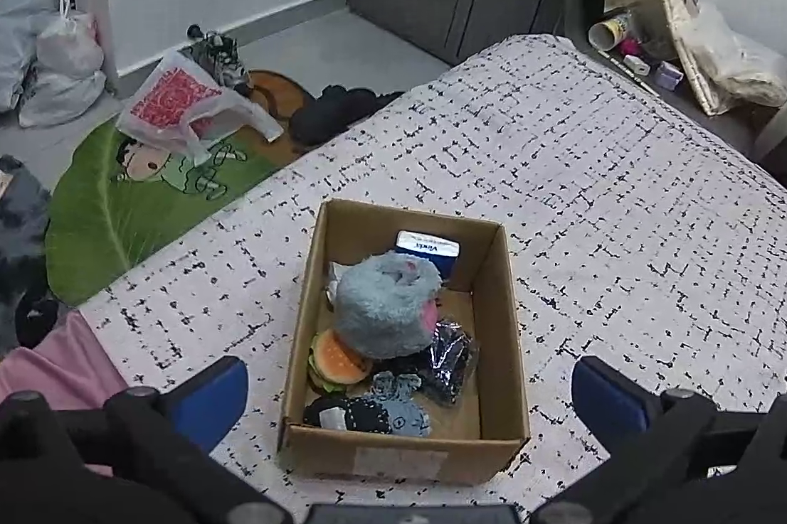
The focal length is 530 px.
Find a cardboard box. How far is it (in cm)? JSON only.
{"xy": [496, 324], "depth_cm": 41.5}
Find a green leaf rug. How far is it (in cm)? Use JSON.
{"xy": [133, 203], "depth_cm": 104.7}
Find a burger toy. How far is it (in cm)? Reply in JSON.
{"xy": [336, 360], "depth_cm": 39.0}
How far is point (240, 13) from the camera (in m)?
1.45
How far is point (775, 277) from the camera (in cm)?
57.5
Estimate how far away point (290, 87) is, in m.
1.42
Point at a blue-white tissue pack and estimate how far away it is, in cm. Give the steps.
Location: (428, 249)
Edges: (401, 231), (455, 264)
Size in the image = sqrt((455 - 401)^2 + (264 - 231)^2) = 63 px
Actual size ≈ 5.2 cm
Distance from the camera = focal length * actual size / size in the image = 530 * 5.2 / 63 = 43.7 cm
